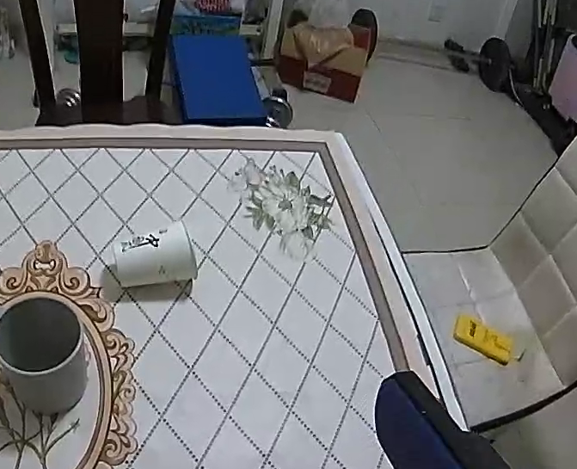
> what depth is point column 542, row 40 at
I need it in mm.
Close to 2791 mm.
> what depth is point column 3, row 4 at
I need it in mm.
Close to 2079 mm.
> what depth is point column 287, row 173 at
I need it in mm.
Close to 825 mm.
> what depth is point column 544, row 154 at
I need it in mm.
Close to 2616 mm.
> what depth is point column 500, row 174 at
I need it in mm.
Close to 2369 mm.
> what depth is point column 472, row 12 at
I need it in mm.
Close to 2903 mm.
